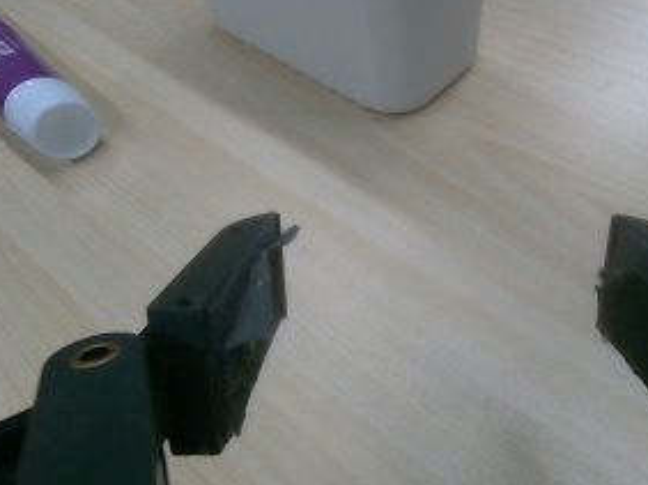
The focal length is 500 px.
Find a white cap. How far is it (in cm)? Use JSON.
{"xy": [47, 113], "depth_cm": 19.6}
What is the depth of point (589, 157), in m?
0.21
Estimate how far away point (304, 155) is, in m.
0.21
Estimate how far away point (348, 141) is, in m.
0.22
